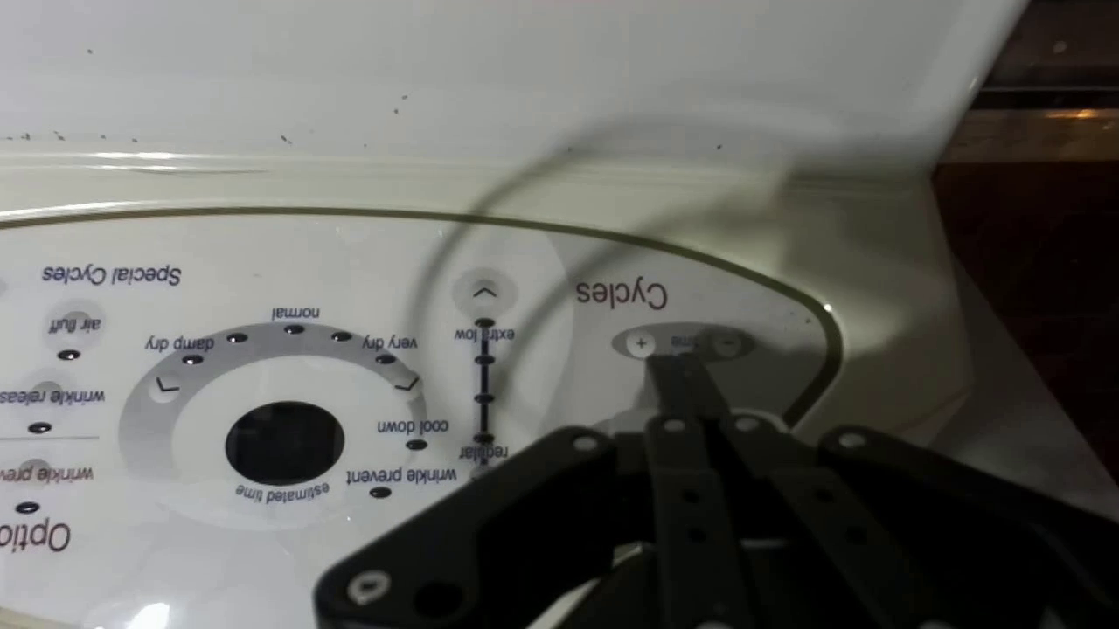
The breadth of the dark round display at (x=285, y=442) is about 3.5 centimeters.
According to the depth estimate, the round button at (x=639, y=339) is 21.3 centimeters from the camera.
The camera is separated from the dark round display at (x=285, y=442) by 19.4 centimeters.
